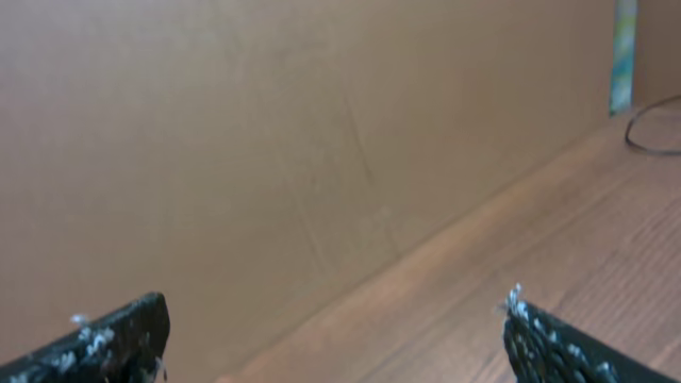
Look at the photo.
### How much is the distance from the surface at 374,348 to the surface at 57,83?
21.5 inches

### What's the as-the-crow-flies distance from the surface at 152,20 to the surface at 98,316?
15.9 inches

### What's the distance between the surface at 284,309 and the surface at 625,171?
28.1 inches

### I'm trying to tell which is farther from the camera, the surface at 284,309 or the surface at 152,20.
the surface at 284,309

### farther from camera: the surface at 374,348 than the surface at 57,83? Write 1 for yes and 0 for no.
1

